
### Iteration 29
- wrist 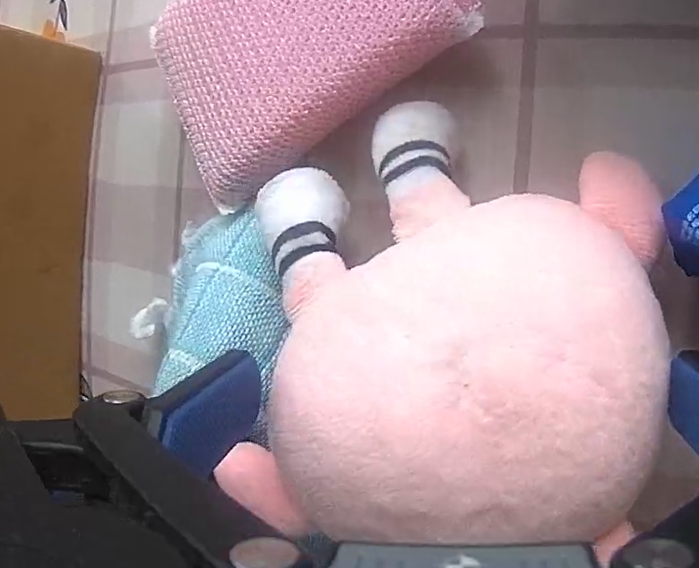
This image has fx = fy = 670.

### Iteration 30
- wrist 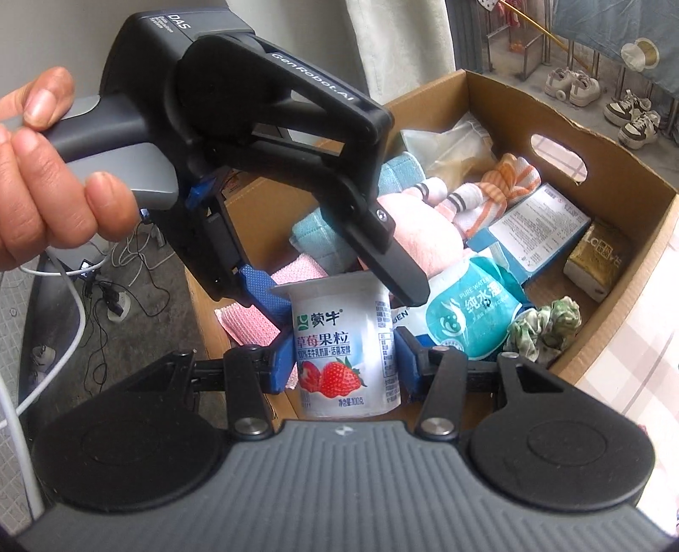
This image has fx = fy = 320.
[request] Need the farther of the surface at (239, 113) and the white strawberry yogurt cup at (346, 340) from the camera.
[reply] white strawberry yogurt cup at (346, 340)
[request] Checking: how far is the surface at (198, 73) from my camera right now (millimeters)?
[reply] 94
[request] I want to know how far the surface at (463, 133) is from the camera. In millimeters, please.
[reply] 331
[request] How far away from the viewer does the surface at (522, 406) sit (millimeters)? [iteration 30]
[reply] 64
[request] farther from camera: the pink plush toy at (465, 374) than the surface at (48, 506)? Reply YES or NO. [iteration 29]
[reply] YES
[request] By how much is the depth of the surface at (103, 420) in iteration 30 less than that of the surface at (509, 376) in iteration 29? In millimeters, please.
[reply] 64
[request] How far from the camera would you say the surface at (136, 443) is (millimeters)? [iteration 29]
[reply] 93
